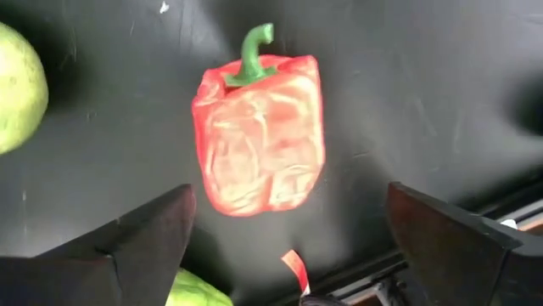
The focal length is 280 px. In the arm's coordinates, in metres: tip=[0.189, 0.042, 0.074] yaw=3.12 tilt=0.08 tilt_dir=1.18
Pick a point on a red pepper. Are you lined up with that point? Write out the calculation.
Red pepper: pixel (259, 136)
Spot straight below the gripper: (294, 175)
Gap right in the image ≈ -0.015 m
Gap up in the image ≈ 0.019 m
Image right, in the arm's axes = (cos(yaw), sin(yaw)) = (cos(3.12), sin(3.12)) = (-1.000, 0.022)
Image up, in the arm's axes = (-sin(yaw), cos(yaw)) = (-0.022, -1.000)
Move = gap right × image right + gap up × image up = -0.015 × (-1.000, 0.022) + 0.019 × (-0.022, -1.000) = (0.015, -0.019) m
New position = tip + move = (0.189, 0.042) + (0.015, -0.019) = (0.204, 0.023) m
Distance to move = √(0.015² + (-0.019)²) = 0.024 m
Lined up (within 0.02 m)? 0.024 ≥ 0.02, so no
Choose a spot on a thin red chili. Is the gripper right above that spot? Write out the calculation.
Thin red chili: pixel (295, 270)
Spot straight below the gripper: (294, 175)
Gap right in the image ≈ 0.010 m
Gap up in the image ≈ -0.127 m
Image right, in the arm's axes = (cos(yaw), sin(yaw)) = (cos(3.12), sin(3.12)) = (-1.000, 0.022)
Image up, in the arm's axes = (-sin(yaw), cos(yaw)) = (-0.022, -1.000)
Move = gap right × image right + gap up × image up = 0.010 × (-1.000, 0.022) + (-0.127) × (-0.022, -1.000) = (-0.007, 0.127) m
New position = tip + move = (0.189, 0.042) + (-0.007, 0.127) = (0.182, 0.169) m
Distance to move = √((-0.007)² + 0.127²) = 0.127 m
Lined up (within 0.02 m)? 0.127 ≥ 0.02, so no
